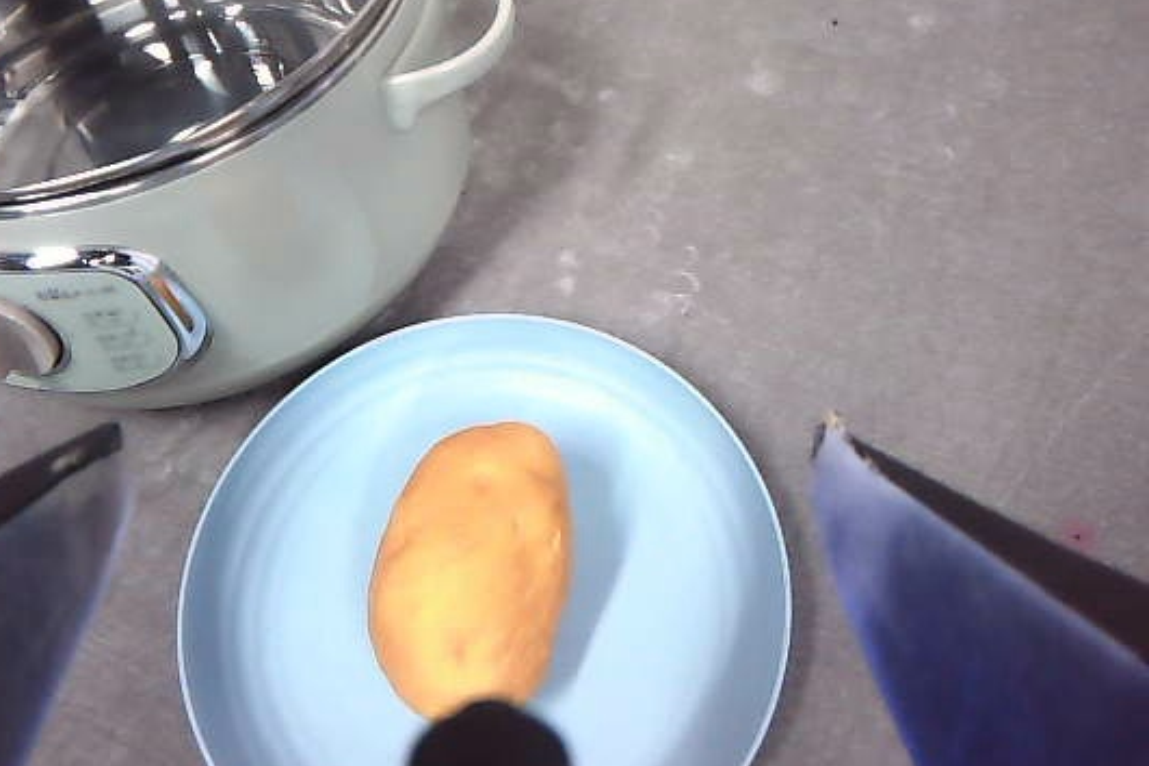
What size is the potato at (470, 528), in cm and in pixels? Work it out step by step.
Physical size ≈ 8.0 cm
Edges: (470, 429), (470, 700)
Size in pixels = 700 - 429 = 271 px
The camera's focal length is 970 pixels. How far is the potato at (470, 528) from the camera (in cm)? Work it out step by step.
Distance = focal length · physical size / size in pixels = 970 · 8.0 / 271 = 28.6 cm
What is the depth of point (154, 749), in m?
0.094
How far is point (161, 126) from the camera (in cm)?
48.2
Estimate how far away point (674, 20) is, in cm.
52.2
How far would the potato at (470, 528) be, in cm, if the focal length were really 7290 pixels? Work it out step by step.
Distance = focal length · physical size / size in pixels = 7290 · 8.0 / 271 = 215.2 cm
